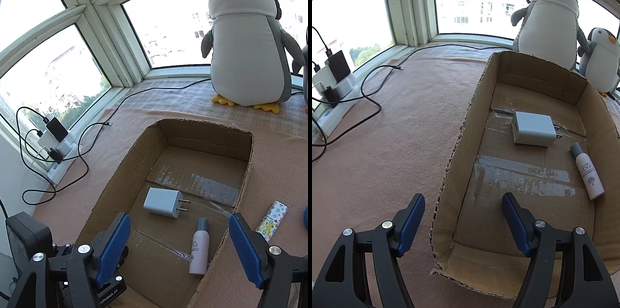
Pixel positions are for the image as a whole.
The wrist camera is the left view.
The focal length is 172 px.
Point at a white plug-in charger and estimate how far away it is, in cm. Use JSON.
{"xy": [163, 206], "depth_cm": 22.5}
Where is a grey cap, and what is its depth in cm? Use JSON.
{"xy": [203, 225], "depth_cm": 20.3}
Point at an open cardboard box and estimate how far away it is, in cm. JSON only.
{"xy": [112, 191], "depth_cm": 23.4}
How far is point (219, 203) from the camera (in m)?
0.227
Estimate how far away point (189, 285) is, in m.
0.175
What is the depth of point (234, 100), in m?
0.324
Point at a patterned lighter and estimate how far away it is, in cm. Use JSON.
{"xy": [273, 223], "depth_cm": 18.4}
